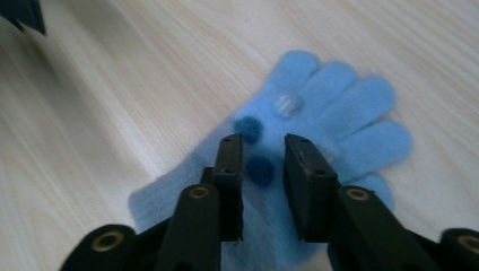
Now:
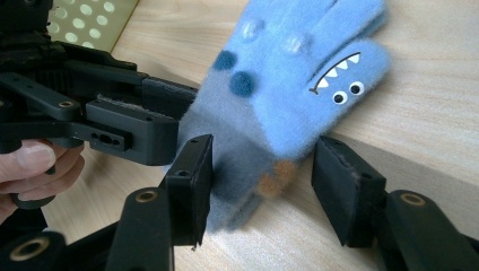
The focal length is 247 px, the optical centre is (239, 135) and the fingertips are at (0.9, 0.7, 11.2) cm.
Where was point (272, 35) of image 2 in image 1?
[306, 124]
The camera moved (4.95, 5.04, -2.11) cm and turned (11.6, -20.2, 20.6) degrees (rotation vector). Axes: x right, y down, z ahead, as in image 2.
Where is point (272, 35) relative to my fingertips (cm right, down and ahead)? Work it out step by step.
Match in image 1: (306, 124)
Lens distortion: small
With the camera's turn undone = (306, 124) rotated by (-11.6, 20.2, -20.6) degrees = (412, 131)
Parallax in x = 412 − 272 = 140 px
Pixels from centre = 412 − 239 = 173 px
Depth = (focal length × move right − pixels from centre × move ahead) / parallax = (247 × 4.95 − 173 × (-2.11)) / 140 = (1222.65 − (-365.03)) / 140 = 1587.68 / 140 = 11.3 cm
Right of the camera = (x − centre x) × depth / focal length = (272 − 239) × 11.3 / 247 = 1.5 cm
Down from the camera = (y − centre y) × depth / focal length = (35 − 135) × 11.3 / 247 = -4.6 cm
Offset = (right, down, depth) − fingertips = (1.5, -4.6, 11.3) − (0.9, 0.7, 11.2) = (0.6, -5.3, 0.1) cm
Between the fingers? no
